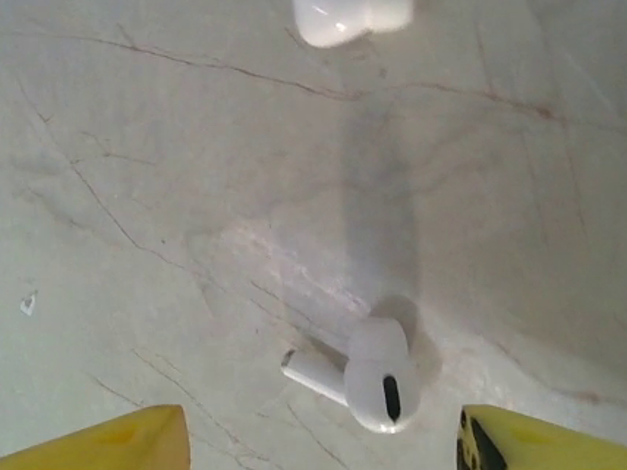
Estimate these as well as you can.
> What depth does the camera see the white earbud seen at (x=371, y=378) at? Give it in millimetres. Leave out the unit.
118
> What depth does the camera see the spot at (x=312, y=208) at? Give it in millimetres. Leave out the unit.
127
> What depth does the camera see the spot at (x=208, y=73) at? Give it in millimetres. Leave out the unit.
131
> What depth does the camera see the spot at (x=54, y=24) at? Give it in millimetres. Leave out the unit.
149
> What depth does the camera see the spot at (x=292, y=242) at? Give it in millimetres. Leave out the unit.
131
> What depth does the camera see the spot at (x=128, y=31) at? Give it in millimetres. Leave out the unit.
139
